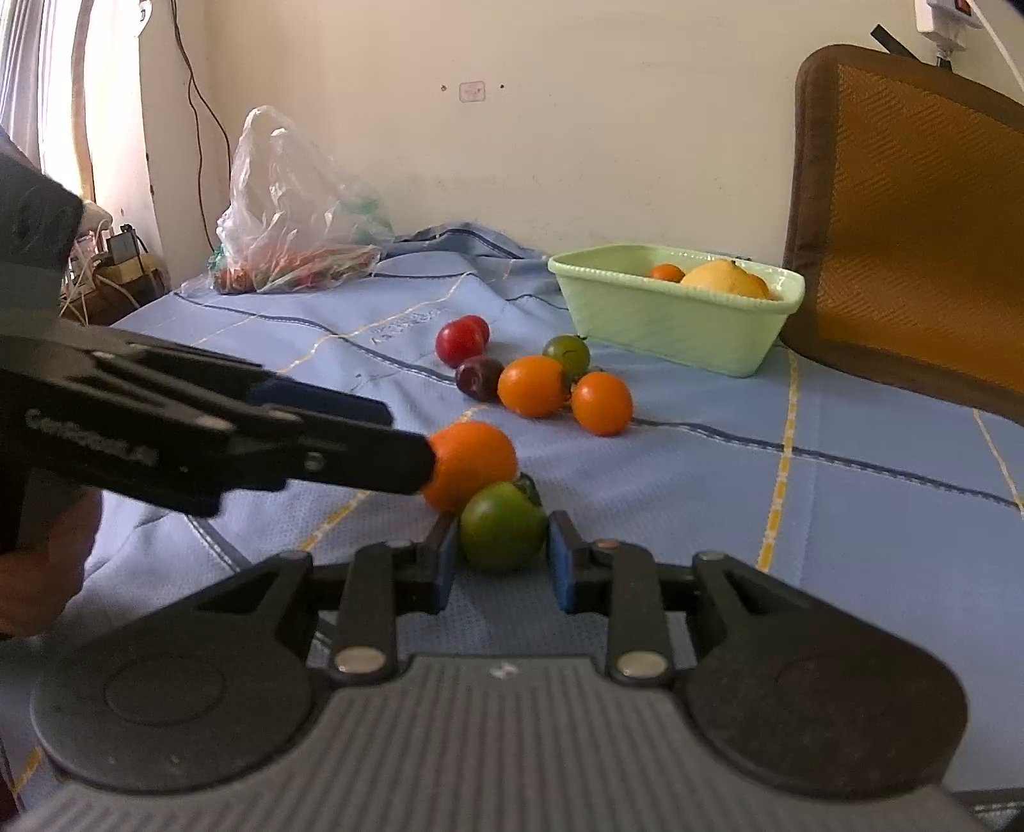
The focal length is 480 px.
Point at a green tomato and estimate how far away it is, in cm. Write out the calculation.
Position in the image: (502, 525)
Opposite edges: (487, 485), (516, 571)
Apparent size = √((516 − 487)² + (571 − 485)²) = 91 px
Actual size ≈ 2.8 cm
Distance = focal length × actual size / apparent size = 480 × 2.8 / 91 = 14.8 cm
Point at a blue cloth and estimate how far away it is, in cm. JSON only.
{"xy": [832, 544], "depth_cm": 14.5}
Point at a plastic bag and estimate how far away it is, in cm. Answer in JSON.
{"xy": [301, 212], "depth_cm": 48.7}
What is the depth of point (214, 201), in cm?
70.1
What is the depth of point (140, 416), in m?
0.070
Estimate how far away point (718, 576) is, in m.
0.078
